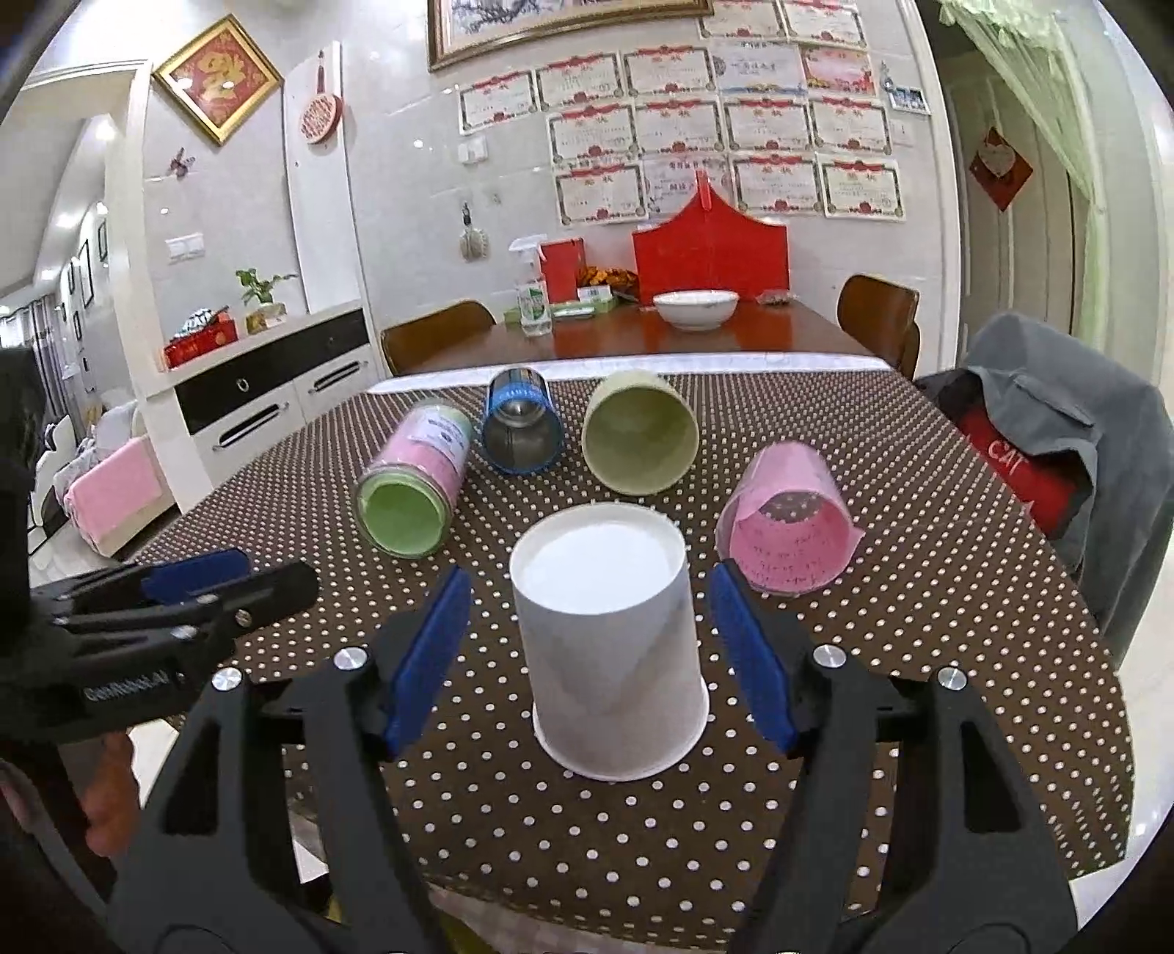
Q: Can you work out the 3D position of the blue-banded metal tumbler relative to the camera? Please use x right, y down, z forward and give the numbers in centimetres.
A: [-5.7, -1.8, 36.2]
